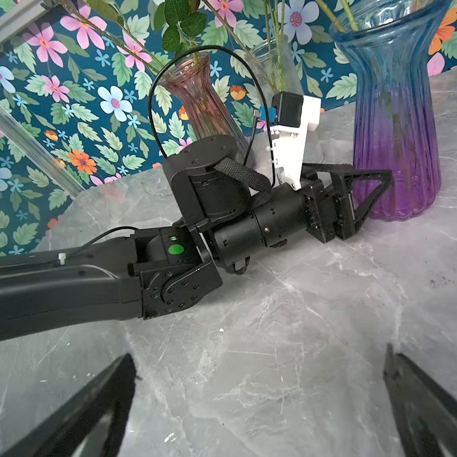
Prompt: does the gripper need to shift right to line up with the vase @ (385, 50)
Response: yes

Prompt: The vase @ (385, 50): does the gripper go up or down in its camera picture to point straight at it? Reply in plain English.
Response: Go up to aim at the vase @ (385, 50).

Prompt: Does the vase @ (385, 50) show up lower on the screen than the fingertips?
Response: No.

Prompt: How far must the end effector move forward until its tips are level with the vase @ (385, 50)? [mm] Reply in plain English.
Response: Around 190 mm forward.

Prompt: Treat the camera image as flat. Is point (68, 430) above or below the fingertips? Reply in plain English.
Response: In the camera image, point (68, 430) is below the fingertips.

